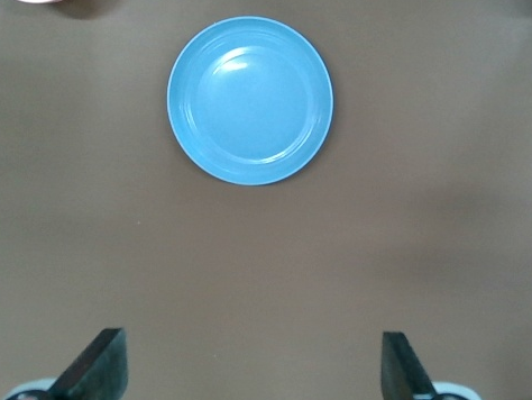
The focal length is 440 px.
Question: how far do the fingers have to go forward to get to the blue plate at <250, 100>
Measure in cm.
Answer: 38.7 cm.

Question: For a straight-on approach to the blue plate at <250, 100>, what lateral and vertical repositioning does the gripper need first (cm)?
Answer: Left 3.0 cm and up 11.8 cm.

